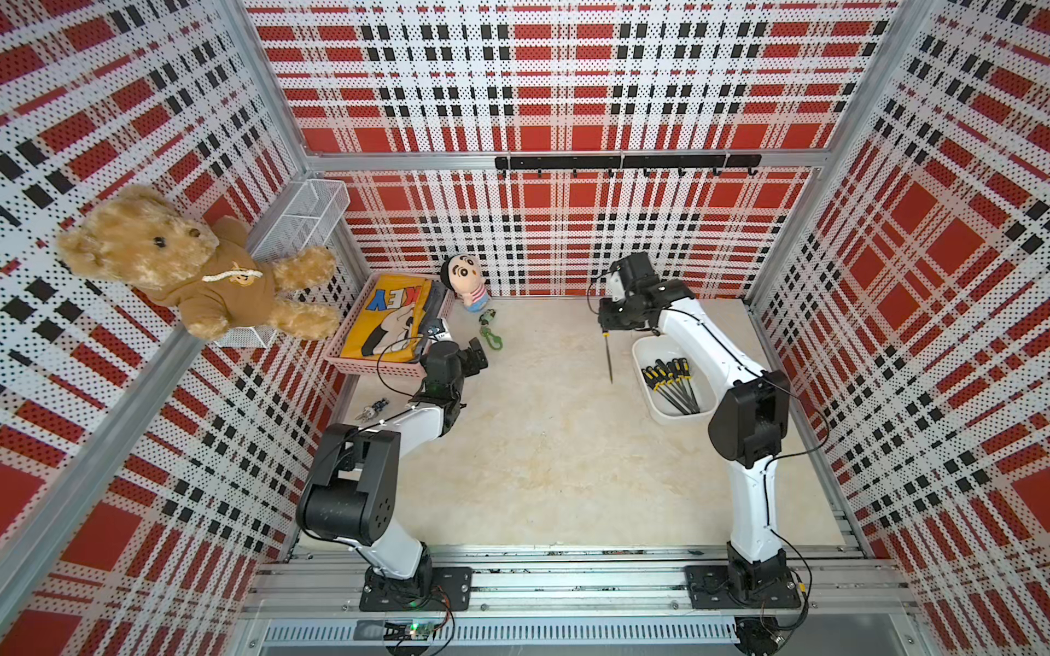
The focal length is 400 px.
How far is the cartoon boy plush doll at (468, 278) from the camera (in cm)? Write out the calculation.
Endpoints: (447, 257), (490, 300)
Physical size ≈ 17.4 cm
Size in pixels = √((490 - 447)² + (300 - 257)²) = 61 px
Distance = focal length × physical size / size in pixels = 400 × 17.4 / 61 = 114.1 cm
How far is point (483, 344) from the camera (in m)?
1.14
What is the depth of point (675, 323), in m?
0.64
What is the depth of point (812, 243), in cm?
101.4
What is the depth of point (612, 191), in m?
1.01
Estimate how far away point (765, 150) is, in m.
0.92
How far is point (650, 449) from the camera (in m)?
0.94
